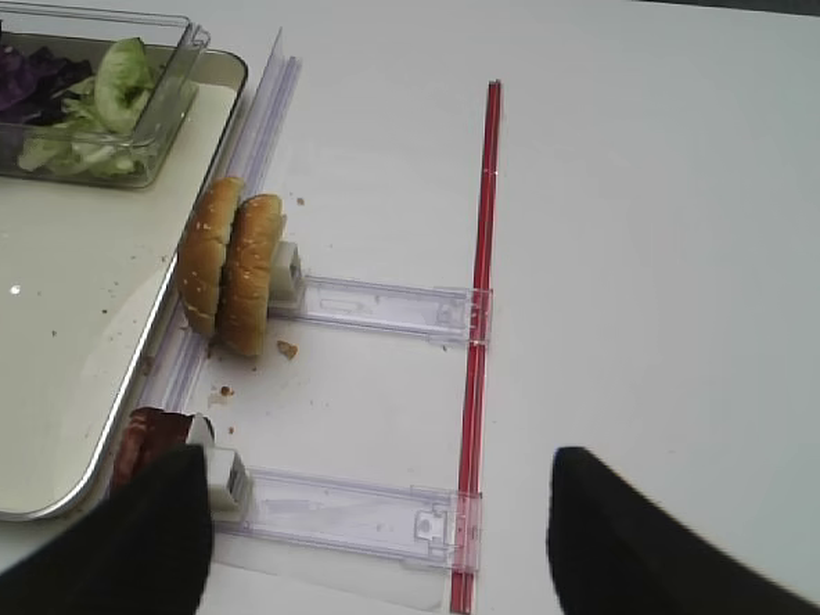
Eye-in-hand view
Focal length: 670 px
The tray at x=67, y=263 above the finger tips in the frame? Yes.
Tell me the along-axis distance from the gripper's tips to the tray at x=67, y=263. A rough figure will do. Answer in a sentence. The fingertips would draw even with the tray at x=67, y=263 after a forward move of 31 centimetres.
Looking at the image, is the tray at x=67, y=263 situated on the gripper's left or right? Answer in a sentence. Compared with the jaws, the tray at x=67, y=263 is off to the left.
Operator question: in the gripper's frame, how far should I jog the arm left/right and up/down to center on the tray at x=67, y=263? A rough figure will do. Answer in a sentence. The in-plane displacement from the gripper axis to the tray at x=67, y=263 amounts to 20 centimetres left and 6 centimetres down.
